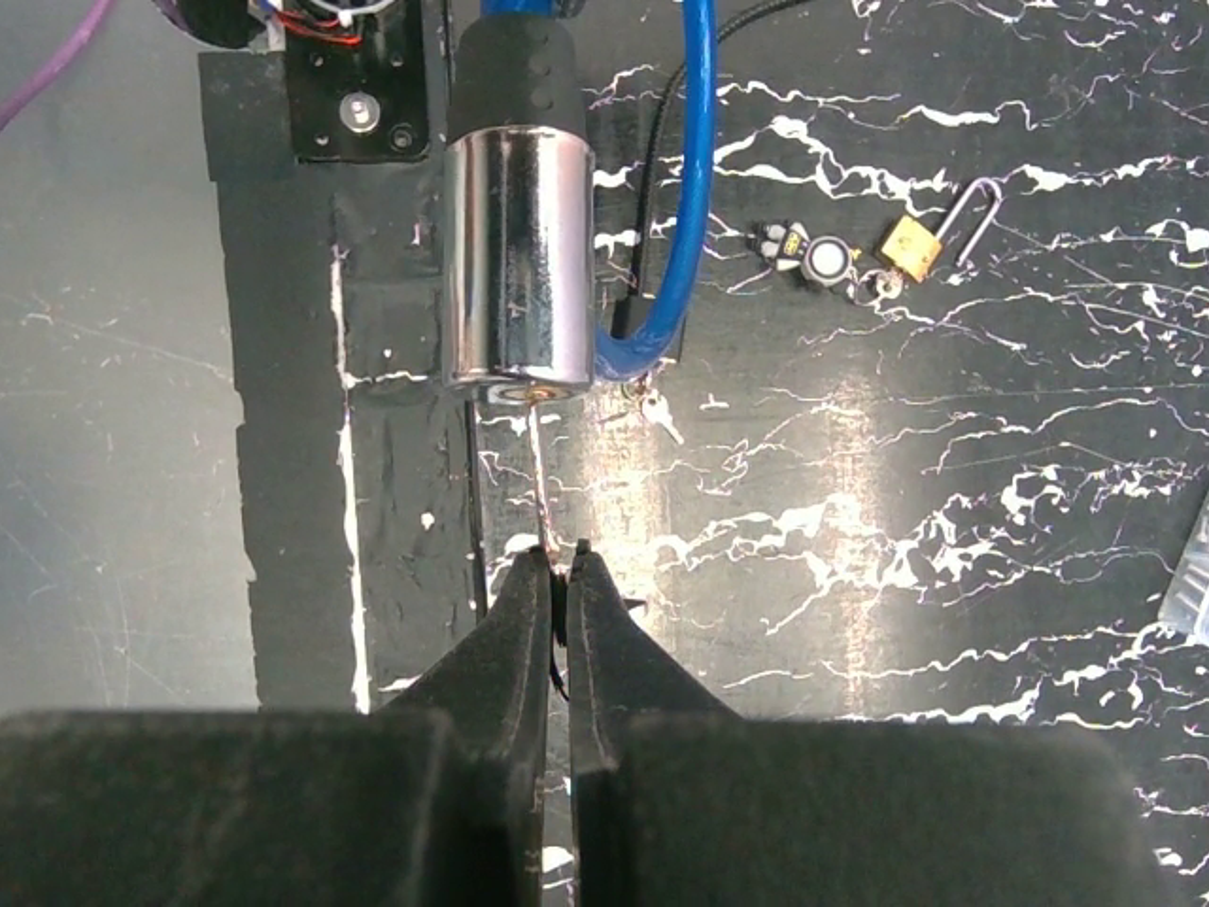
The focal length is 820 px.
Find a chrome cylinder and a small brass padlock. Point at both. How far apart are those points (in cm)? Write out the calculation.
Chrome cylinder: pixel (518, 193), depth: about 12.3 cm
Small brass padlock: pixel (913, 246), depth: about 45.8 cm
Difference in the image plane: about 21.5 cm
Depth difference = 45.8 - 12.3 = 33.5 cm
Total distance = sqrt(difference in the image plane^2 + depth difference^2) = sqrt(21.5^2 + 33.5^2) = 39.8 cm
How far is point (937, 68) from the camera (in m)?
0.47
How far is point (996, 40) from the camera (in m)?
0.47
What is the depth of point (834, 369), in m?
0.47
